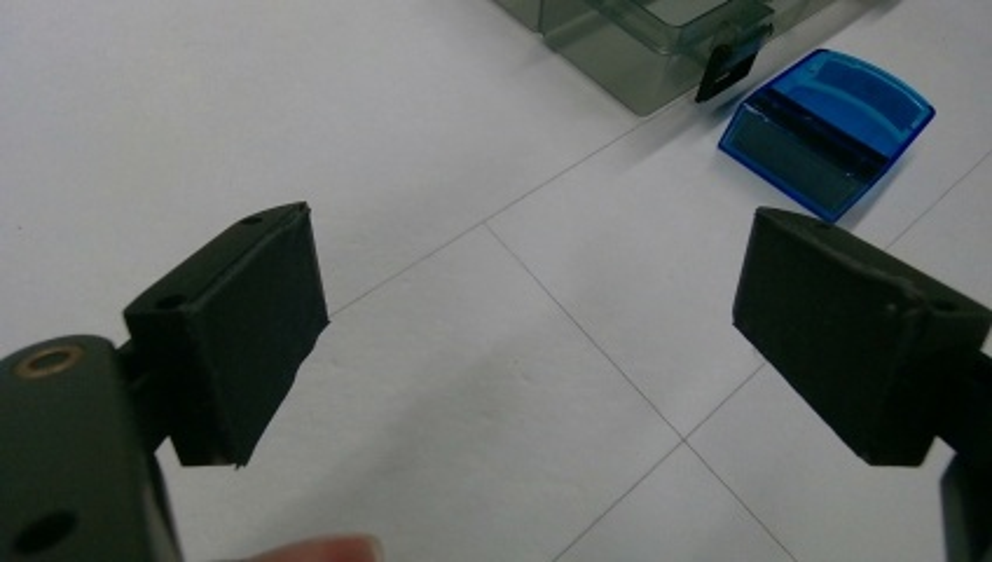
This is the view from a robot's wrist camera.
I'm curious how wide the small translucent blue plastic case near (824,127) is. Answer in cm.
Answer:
4.9 centimeters
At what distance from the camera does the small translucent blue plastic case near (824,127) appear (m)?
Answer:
0.173 meters
